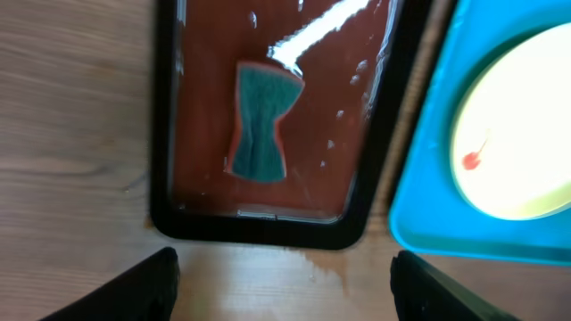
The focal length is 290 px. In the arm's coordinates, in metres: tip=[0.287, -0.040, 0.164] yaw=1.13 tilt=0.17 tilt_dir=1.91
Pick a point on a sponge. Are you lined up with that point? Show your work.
Sponge: at (268, 87)
Where the gripper would land: (262, 140)
Error right in the picture: about 0.005 m
Error up in the picture: about 0.042 m
Picture right, in the arm's axes = (cos(yaw), sin(yaw)) = (cos(1.13), sin(1.13)) = (0.427, 0.904)
Picture up, in the arm's axes = (-sin(yaw), cos(yaw)) = (-0.904, 0.427)
Move = error right * picture right + error up * picture up = 0.005 * (0.427, 0.904) + 0.042 * (-0.904, 0.427) = (-0.036, 0.022) m
New position = tip + move = (0.287, -0.040) + (-0.036, 0.022) = (0.251, -0.018) m
Length of the move = sqrt((-0.036)^2 + 0.022^2) = 0.042 m
Lined up (within 0.02 m)? 0.042 >= 0.02, so no
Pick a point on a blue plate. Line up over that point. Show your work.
Blue plate: at (439, 226)
Where the gripper would land: (262, 140)
Error right in the picture: about 0.194 m
Error up in the picture: about -0.110 m
Picture right, in the arm's axes = (cos(yaw), sin(yaw)) = (cos(1.13), sin(1.13)) = (0.427, 0.904)
Picture up, in the arm's axes = (-sin(yaw), cos(yaw)) = (-0.904, 0.427)
Move = error right * picture right + error up * picture up = 0.194 * (0.427, 0.904) + (-0.110) * (-0.904, 0.427) = (0.182, 0.128) m
New position = tip + move = (0.287, -0.040) + (0.182, 0.128) = (0.469, 0.088) m
Length of the move = sqrt(0.182^2 + 0.128^2) = 0.223 m
Lined up before moving (within 0.02 m)? 0.223 >= 0.02, so no
